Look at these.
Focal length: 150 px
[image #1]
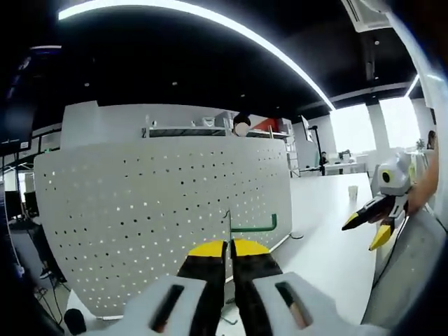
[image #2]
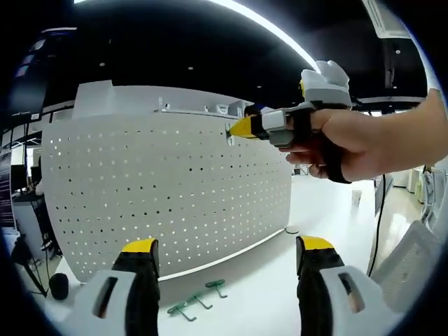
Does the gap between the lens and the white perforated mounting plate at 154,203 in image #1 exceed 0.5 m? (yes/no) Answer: No
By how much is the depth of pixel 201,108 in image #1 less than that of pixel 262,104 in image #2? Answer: 0.56 m
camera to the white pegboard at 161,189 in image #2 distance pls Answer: Roughly 0.26 m
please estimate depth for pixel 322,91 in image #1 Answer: Roughly 2.83 m
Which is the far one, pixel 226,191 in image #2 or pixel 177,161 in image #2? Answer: Pixel 226,191 in image #2
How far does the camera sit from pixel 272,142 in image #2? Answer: Roughly 0.19 m
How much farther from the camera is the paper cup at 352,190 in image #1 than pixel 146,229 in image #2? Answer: 0.38 m
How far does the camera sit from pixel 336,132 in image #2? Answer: Roughly 0.12 m
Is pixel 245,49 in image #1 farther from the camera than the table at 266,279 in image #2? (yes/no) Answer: Yes
